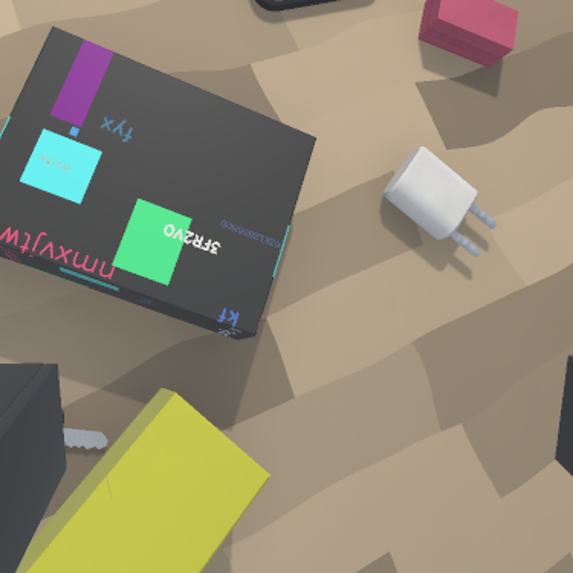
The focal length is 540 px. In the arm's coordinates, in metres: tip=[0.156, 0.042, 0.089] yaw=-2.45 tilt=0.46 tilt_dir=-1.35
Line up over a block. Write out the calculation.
Block: pixel (135, 526)
Going straight down, the gripper lands at: (195, 387)
Error right in the picture ≈ -0.028 m
Error up in the picture ≈ -0.042 m
Picture right, in the arm's axes = (cos(yaw), sin(yaw)) = (cos(-2.45), sin(-2.45)) = (-0.770, -0.638)
Picture up, in the arm's axes = (-sin(yaw), cos(yaw)) = (0.638, -0.770)
Move = error right · picture right + error up · picture up = -0.028 · (-0.770, -0.638) + (-0.042) · (0.638, -0.770) = (-0.005, 0.050) m
New position = tip + move = (0.156, 0.042) + (-0.005, 0.050) = (0.151, 0.092) m
Length of the move = √((-0.005)² + 0.050²) = 0.050 m
Lined up before moving (within 0.02 m)? 0.050 ≥ 0.02, so no
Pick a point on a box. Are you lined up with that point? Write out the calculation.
Box: pixel (141, 188)
Going straight down, the gripper lands at: (195, 387)
Error right in the picture ≈ -0.027 m
Error up in the picture ≈ 0.078 m
Picture right, in the arm's axes = (cos(yaw), sin(yaw)) = (cos(-2.45), sin(-2.45)) = (-0.770, -0.638)
Picture up, in the arm's axes = (-sin(yaw), cos(yaw)) = (0.638, -0.770)
Move = error right · picture right + error up · picture up = -0.027 · (-0.770, -0.638) + 0.078 · (0.638, -0.770) = (0.071, -0.043) m
New position = tip + move = (0.156, 0.042) + (0.071, -0.043) = (0.227, -0.001) m
Length of the move = √(0.071² + (-0.043)²) = 0.083 m
Lined up (within 0.02 m)? 0.083 ≥ 0.02, so no
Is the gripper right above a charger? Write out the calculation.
Charger: pixel (434, 197)
Going straight down, the gripper lands at: (195, 387)
Error right in the picture ≈ 0.115 m
Error up in the picture ≈ 0.088 m
Picture right, in the arm's axes = (cos(yaw), sin(yaw)) = (cos(-2.45), sin(-2.45)) = (-0.770, -0.638)
Picture up, in the arm's axes = (-sin(yaw), cos(yaw)) = (0.638, -0.770)
Move = error right · picture right + error up · picture up = 0.115 · (-0.770, -0.638) + 0.088 · (0.638, -0.770) = (-0.032, -0.141) m
New position = tip + move = (0.156, 0.042) + (-0.032, -0.141) = (0.124, -0.099) m
Length of the move = √((-0.032)² + (-0.141)²) = 0.145 m
Lined up (within 0.02 m)? 0.145 ≥ 0.02, so no
